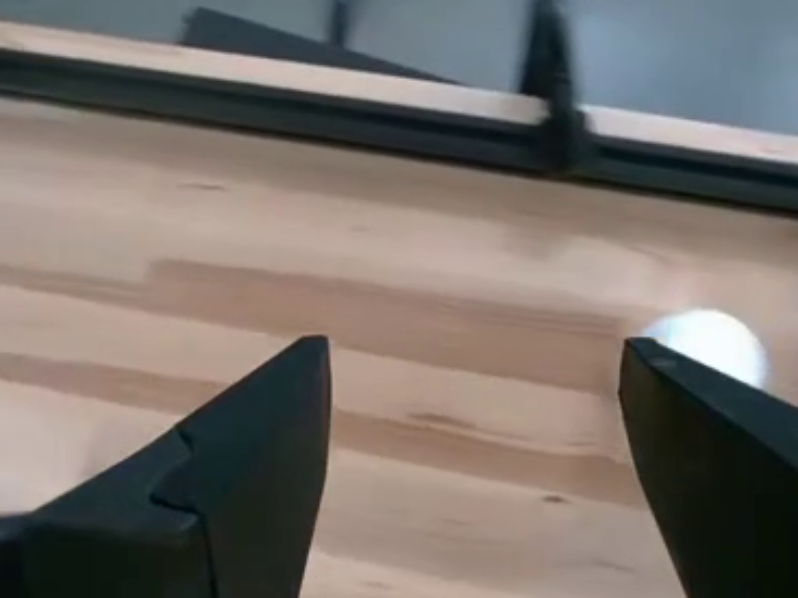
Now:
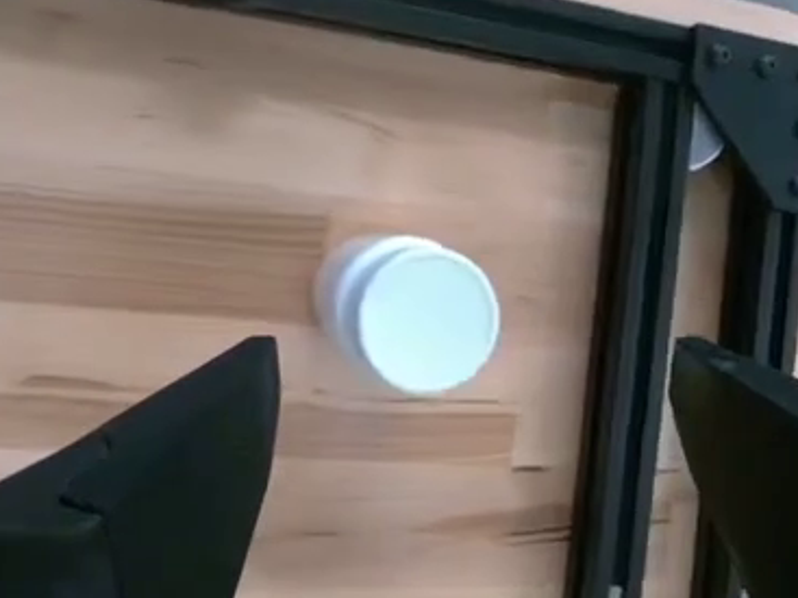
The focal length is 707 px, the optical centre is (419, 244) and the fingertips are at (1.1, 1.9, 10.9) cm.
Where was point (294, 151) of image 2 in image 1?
[599, 271]
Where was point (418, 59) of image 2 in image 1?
[694, 211]
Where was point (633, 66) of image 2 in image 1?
out of view
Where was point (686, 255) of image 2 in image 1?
out of view
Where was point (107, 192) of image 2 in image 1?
[471, 294]
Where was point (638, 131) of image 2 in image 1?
out of view
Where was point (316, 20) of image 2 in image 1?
[620, 185]
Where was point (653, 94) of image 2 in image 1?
out of view
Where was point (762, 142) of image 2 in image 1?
out of view
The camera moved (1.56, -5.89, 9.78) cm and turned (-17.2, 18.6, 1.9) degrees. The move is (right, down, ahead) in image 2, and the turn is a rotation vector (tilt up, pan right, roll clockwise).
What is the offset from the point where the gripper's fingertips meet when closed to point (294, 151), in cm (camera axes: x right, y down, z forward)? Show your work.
Same point in image 1: (599, 271)
Lens distortion: small
Without the rotation = (599, 271) rotated by (17.2, -18.6, -1.9) degrees = (363, 53)
Disparity in y = 53 - 151 = -98 px
Pixels from centre = 53 - 244 = -191 px
Depth = (focal length · move down - pixels from centre · move ahead) / disparity = (707 · (-5.89) - (-191) · 9.78) / (-98) = (-4164.23 - (-1867.98)) / (-98) = -2296.25 / (-98) = 23.4 cm
Right of the camera = (x - centre x) · depth / focal length = (294 - 419) · 23.4 / 707 = -4.1 cm
Down from the camera = (y - centre y) · depth / focal length = (151 - 244) · 23.4 / 707 = -3.1 cm
Offset = (right, down, depth) - fingertips = (-4.1, -3.1, 23.4) - (1.1, 1.9, 10.9) = (-5.2, -5.0, 12.5) cm
Between the fingers? no
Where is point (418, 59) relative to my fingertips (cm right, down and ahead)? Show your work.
Same point in image 1: (694, 211)
Lens distortion: small
Without the rotation = (694, 211) rotated by (17.2, -18.6, -1.9) degrees = (454, -9)
Disparity in y = -9 - 59 = -68 px
Pixels from centre = -9 - 244 = -253 px
Depth = (focal length · move down - pixels from centre · move ahead) / disparity = (707 · (-5.89) - (-253) · 9.78) / (-68) = (-4164.23 - (-2474.34)) / (-68) = -1689.89 / (-68) = 24.9 cm
Right of the camera = (x - centre x) · depth / focal length = (418 - 419) · 24.9 / 707 = 0.0 cm
Down from the camera = (y - centre y) · depth / focal length = (59 - 244) · 24.9 / 707 = -6.5 cm
Offset = (right, down, depth) - fingertips = (0.0, -6.5, 24.9) - (1.1, 1.9, 10.9) = (-1.1, -8.4, 14.0) cm
Between the fingers? no
